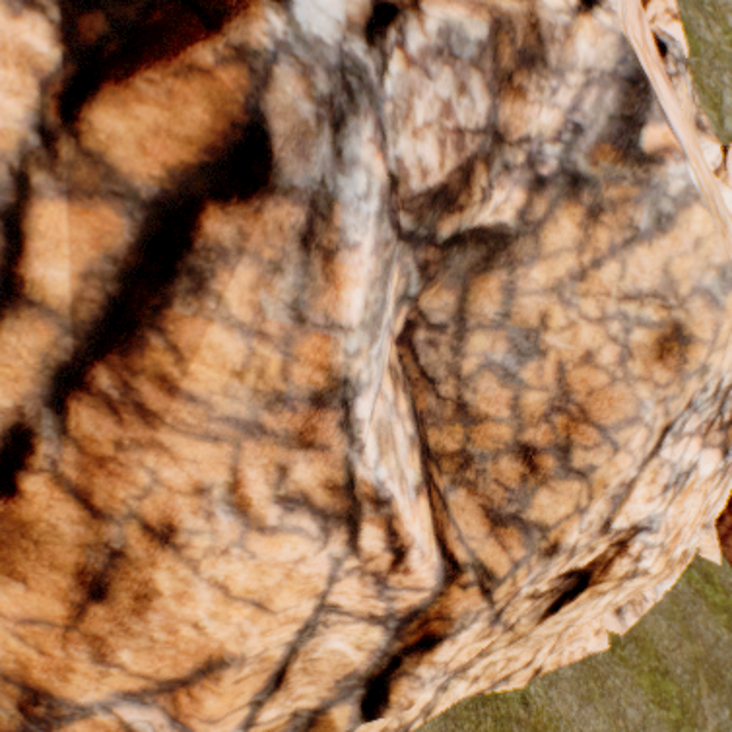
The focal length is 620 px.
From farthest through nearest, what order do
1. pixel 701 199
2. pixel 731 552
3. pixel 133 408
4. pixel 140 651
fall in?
pixel 731 552 → pixel 701 199 → pixel 140 651 → pixel 133 408

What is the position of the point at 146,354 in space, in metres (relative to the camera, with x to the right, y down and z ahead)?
(-1.46, -0.05, 4.53)

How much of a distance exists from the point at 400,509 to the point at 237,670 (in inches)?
80.6

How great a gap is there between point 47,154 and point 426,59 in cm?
260

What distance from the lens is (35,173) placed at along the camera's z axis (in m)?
4.44

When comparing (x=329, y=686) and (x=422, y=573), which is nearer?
(x=422, y=573)

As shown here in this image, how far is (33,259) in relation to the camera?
455 centimetres

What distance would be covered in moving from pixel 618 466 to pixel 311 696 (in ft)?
13.1

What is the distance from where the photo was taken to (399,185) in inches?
184

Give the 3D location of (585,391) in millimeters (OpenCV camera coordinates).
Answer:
(2107, 245, 5721)

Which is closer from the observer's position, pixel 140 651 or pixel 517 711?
pixel 140 651

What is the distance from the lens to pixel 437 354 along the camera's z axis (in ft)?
19.1

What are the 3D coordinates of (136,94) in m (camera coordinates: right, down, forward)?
(-1.34, -1.61, 4.23)

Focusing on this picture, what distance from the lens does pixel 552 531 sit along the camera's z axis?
5775mm

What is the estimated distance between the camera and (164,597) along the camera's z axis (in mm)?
5146

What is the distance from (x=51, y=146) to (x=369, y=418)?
2.76m

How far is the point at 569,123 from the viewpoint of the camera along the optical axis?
5.49m

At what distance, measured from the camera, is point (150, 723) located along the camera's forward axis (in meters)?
5.69

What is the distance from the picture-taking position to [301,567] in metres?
5.12

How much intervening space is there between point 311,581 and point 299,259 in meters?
2.72

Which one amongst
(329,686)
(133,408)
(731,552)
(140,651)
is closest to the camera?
(133,408)

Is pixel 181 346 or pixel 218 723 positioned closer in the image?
pixel 181 346

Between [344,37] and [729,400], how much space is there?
5266 millimetres
